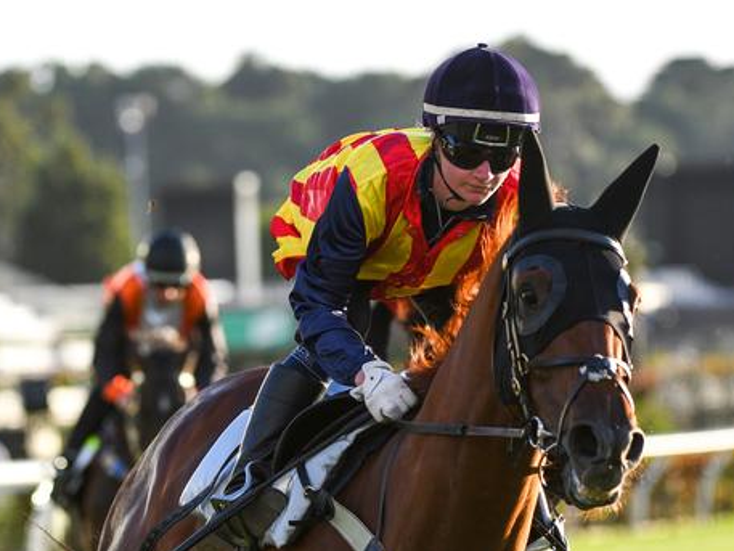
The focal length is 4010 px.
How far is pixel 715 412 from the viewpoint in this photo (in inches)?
1969

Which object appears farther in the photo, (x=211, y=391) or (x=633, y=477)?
(x=211, y=391)

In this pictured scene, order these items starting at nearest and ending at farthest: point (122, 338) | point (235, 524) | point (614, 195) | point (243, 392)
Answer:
point (614, 195), point (235, 524), point (243, 392), point (122, 338)

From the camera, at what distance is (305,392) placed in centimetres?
954

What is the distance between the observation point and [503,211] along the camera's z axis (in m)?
8.66

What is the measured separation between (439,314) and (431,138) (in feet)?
2.34

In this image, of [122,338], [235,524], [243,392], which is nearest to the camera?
[235,524]

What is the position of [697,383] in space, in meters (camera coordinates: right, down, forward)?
(4.34, 1.41, 52.67)

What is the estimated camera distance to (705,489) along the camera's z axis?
31855 mm

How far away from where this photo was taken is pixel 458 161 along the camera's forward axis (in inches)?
340

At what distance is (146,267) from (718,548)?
30.1ft

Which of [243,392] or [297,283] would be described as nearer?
[297,283]

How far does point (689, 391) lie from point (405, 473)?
43.6 meters

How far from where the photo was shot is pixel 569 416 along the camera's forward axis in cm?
725

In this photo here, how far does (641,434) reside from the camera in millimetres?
7196

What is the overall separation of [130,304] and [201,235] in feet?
196

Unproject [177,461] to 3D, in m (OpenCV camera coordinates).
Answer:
(-0.51, 0.51, 10.89)

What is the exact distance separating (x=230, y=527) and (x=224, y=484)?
36 centimetres

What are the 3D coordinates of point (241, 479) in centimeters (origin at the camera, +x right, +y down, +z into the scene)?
(-29, 48, 943)

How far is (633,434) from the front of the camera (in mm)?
7134

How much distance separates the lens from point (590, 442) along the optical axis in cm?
720

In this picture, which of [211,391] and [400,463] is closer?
[400,463]

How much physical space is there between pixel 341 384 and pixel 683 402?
42081mm
